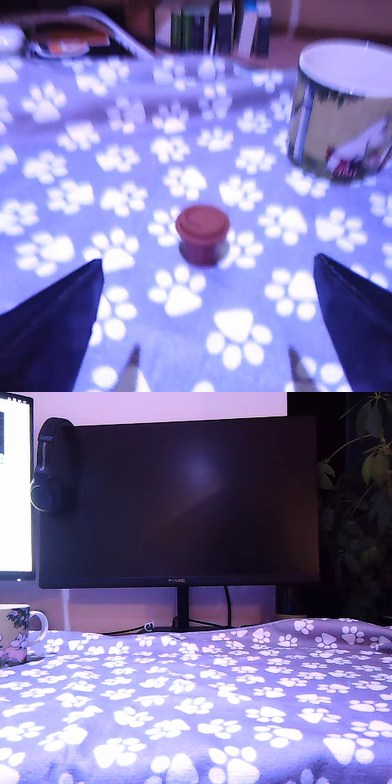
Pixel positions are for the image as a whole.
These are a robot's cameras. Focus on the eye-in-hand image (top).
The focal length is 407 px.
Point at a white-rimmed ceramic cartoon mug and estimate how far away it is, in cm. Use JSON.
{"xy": [352, 110], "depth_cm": 26.6}
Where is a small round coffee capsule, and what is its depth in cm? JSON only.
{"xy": [202, 232], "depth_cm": 22.5}
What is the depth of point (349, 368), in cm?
10.3
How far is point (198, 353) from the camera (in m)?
0.202
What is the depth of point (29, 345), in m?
0.085
